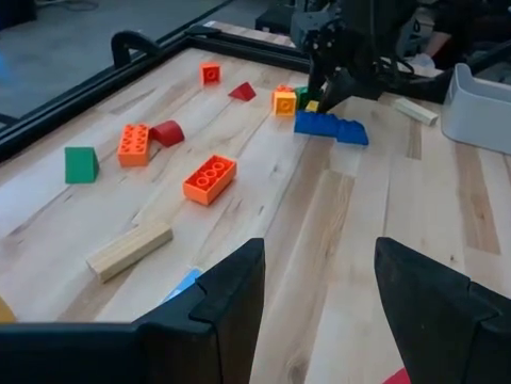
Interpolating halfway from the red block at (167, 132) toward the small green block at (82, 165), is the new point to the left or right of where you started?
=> Left
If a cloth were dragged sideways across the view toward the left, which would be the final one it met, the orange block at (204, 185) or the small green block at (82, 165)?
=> The small green block
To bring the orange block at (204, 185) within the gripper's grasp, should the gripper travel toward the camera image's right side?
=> No
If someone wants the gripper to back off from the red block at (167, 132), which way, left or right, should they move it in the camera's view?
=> Right
